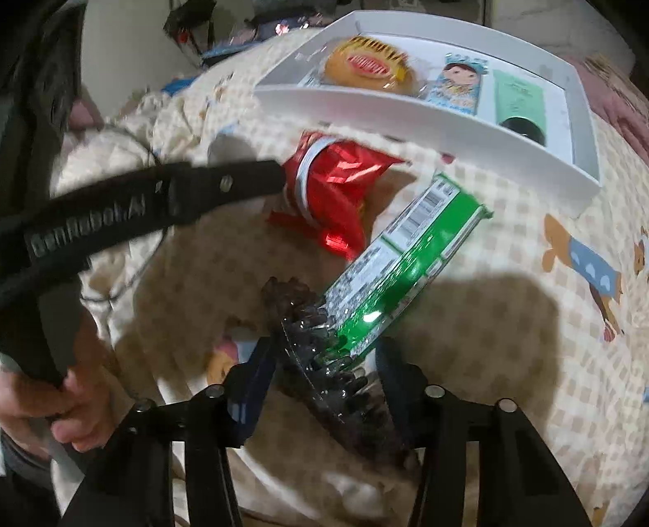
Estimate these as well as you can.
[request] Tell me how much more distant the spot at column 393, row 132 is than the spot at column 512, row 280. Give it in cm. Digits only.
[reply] 5.6
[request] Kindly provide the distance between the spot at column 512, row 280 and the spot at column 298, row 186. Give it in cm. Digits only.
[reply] 12.1
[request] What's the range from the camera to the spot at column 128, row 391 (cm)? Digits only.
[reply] 10.3
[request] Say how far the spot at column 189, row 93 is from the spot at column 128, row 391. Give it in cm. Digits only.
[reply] 47.3
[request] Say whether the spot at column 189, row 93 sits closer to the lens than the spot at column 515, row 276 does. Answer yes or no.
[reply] no
